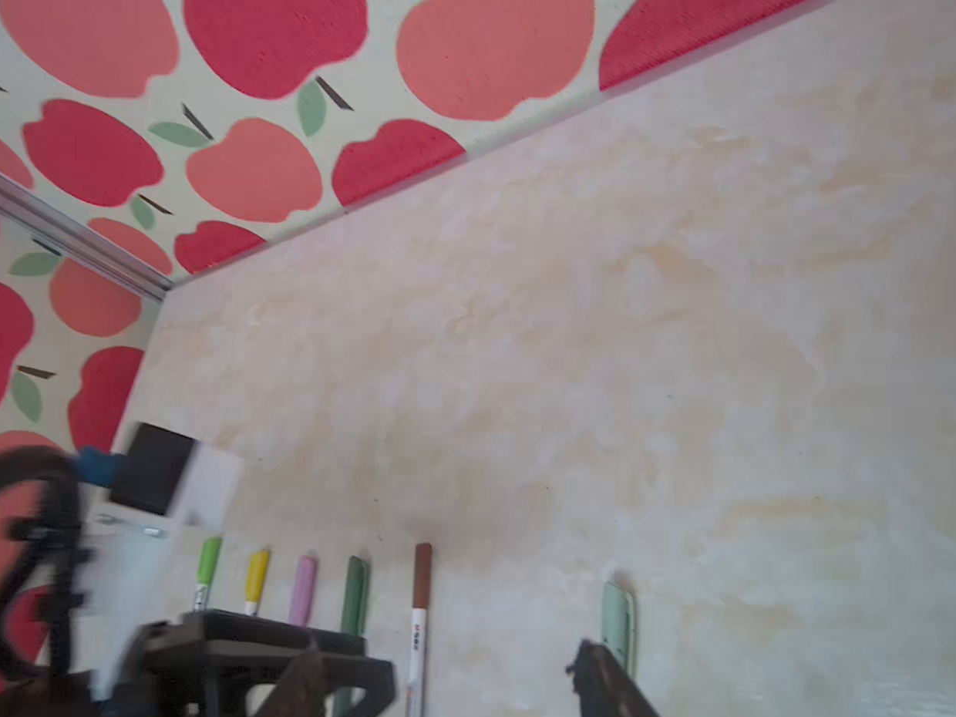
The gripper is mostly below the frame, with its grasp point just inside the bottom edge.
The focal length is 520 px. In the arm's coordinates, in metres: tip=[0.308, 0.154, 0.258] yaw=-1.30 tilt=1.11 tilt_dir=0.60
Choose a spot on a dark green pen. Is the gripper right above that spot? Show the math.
Dark green pen: pixel (357, 585)
Spot straight below the gripper: (698, 697)
Gap right in the image ≈ -0.228 m
Gap up in the image ≈ 0.074 m
Image right, in the arm's axes = (cos(yaw), sin(yaw)) = (cos(-1.30), sin(-1.30)) = (0.267, -0.964)
Image up, in the arm's axes = (-sin(yaw), cos(yaw)) = (0.964, 0.267)
Move = gap right × image right + gap up × image up = -0.228 × (0.267, -0.964) + 0.074 × (0.964, 0.267) = (0.010, 0.240) m
New position = tip + move = (0.308, 0.154) + (0.010, 0.240) = (0.318, 0.394) m
Distance to move = √(0.010² + 0.240²) = 0.240 m
Lined up (within 0.02 m)? 0.240 ≥ 0.02, so no
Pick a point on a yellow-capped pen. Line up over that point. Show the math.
Yellow-capped pen: pixel (259, 557)
Spot straight below the gripper: (698, 697)
Gap right in the image ≈ -0.347 m
Gap up in the image ≈ 0.110 m
Image right, in the arm's axes = (cos(yaw), sin(yaw)) = (cos(-1.30), sin(-1.30)) = (0.267, -0.964)
Image up, in the arm's axes = (-sin(yaw), cos(yaw)) = (0.964, 0.267)
Move = gap right × image right + gap up × image up = -0.347 × (0.267, -0.964) + 0.110 × (0.964, 0.267) = (0.013, 0.364) m
New position = tip + move = (0.308, 0.154) + (0.013, 0.364) = (0.321, 0.518) m
Distance to move = √(0.013² + 0.364²) = 0.364 m
Lined up before moving (within 0.02 m)? 0.364 ≥ 0.02, so no
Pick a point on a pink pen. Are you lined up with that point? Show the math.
Pink pen: pixel (300, 607)
Spot straight below the gripper: (698, 697)
Gap right in the image ≈ -0.287 m
Gap up in the image ≈ 0.064 m
Image right, in the arm's axes = (cos(yaw), sin(yaw)) = (cos(-1.30), sin(-1.30)) = (0.267, -0.964)
Image up, in the arm's axes = (-sin(yaw), cos(yaw)) = (0.964, 0.267)
Move = gap right × image right + gap up × image up = -0.287 × (0.267, -0.964) + 0.064 × (0.964, 0.267) = (-0.015, 0.294) m
New position = tip + move = (0.308, 0.154) + (-0.015, 0.294) = (0.293, 0.448) m
Distance to move = √((-0.015)² + 0.294²) = 0.294 m
Lined up (within 0.02 m)? 0.294 ≥ 0.02, so no
